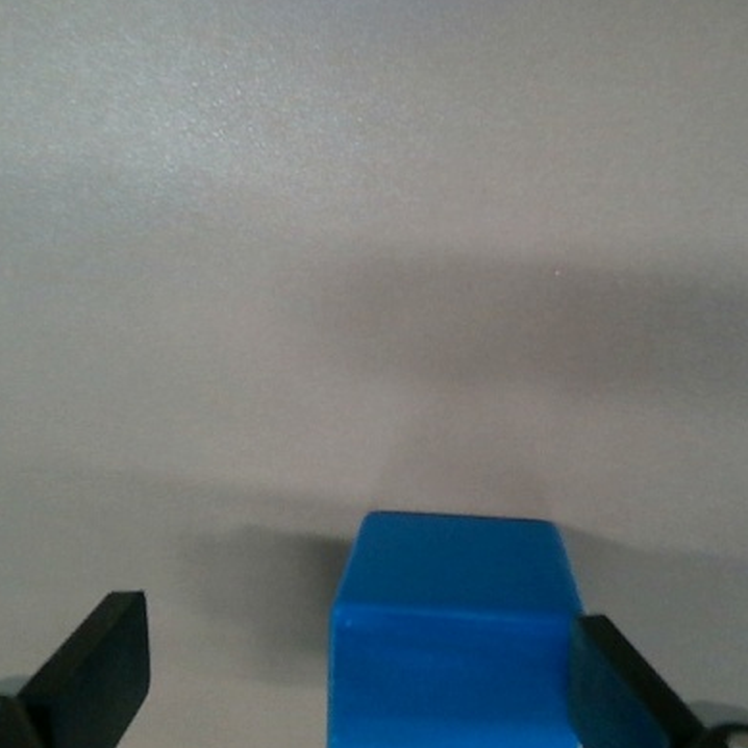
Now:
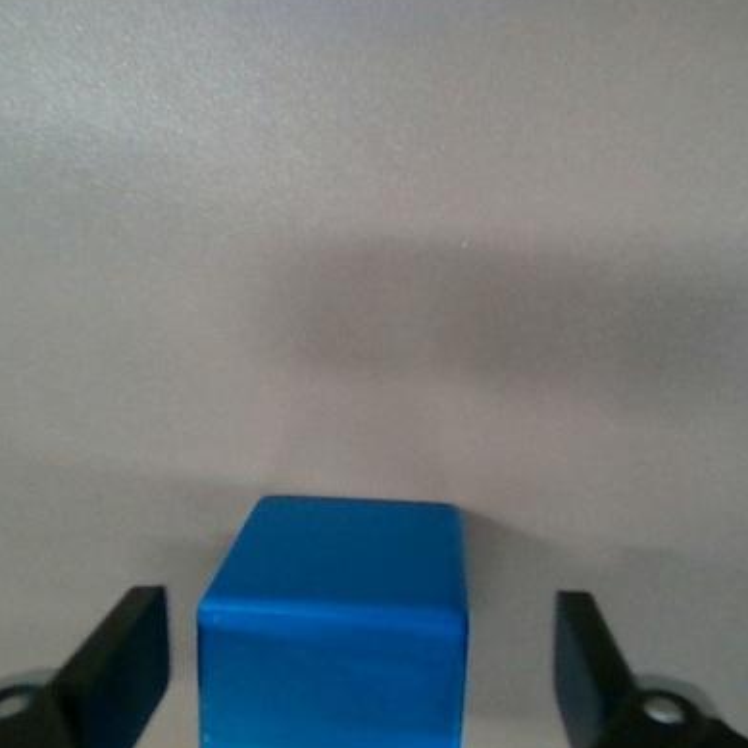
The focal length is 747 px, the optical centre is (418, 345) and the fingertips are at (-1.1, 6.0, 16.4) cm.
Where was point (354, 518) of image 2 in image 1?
[461, 533]
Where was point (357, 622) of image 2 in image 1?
[479, 630]
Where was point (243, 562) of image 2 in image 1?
[362, 572]
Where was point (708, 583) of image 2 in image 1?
out of view
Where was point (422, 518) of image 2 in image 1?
[527, 533]
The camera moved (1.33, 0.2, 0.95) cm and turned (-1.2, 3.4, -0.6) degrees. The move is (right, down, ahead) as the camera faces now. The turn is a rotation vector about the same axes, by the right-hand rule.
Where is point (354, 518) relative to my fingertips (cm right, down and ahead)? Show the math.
Match in image 1: (461, 533)
Lens distortion: small
Without the rotation = (461, 533) rotated by (1.2, -3.4, 0.6) degrees = (415, 516)
Shift in x = 415 - 354 = 61 px
Pixels from centre = 415 - 418 = -3 px
Depth = (focal length * move right - pixels from centre * move ahead) / shift = (747 * 1.33 - (-3) * 0.95) / 61 = (993.51 - (-2.85)) / 61 = 996.36 / 61 = 16.3 cm
Right of the camera = (x - centre x) * depth / focal length = (354 - 418) * 16.3 / 747 = -1.4 cm
Down from the camera = (y - centre y) * depth / focal length = (518 - 345) * 16.3 / 747 = 3.8 cm
Offset = (right, down, depth) - fingertips = (-1.4, 3.8, 16.3) - (-1.1, 6.0, 16.4) = (-0.3, -2.2, -0.1) cm
If I closed now, would that point be between the fingertips? no
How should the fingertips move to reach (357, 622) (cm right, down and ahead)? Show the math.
Match in image 1: (479, 630)
Lens distortion: small
Without the rotation = (479, 630) rotated by (1.2, -3.4, 0.6) degrees = (431, 612)
Shift in x = 431 - 357 = 74 px
Pixels from centre = 431 - 418 = 13 px
Depth = (focal length * move right - pixels from centre * move ahead) / shift = (747 * 1.33 - 13 * 0.95) / 74 = (993.51 - 12.35) / 74 = 981.16 / 74 = 13.3 cm
Right of the camera = (x - centre x) * depth / focal length = (357 - 418) * 13.3 / 747 = -1.1 cm
Down from the camera = (y - centre y) * depth / focal length = (622 - 345) * 13.3 / 747 = 4.9 cm
Offset = (right, down, depth) - fingertips = (-1.1, 4.9, 13.3) - (-1.1, 6.0, 16.4) = (0.0, -1.1, -3.1) cm
If I closed now, would that point be between the fingertips? maybe
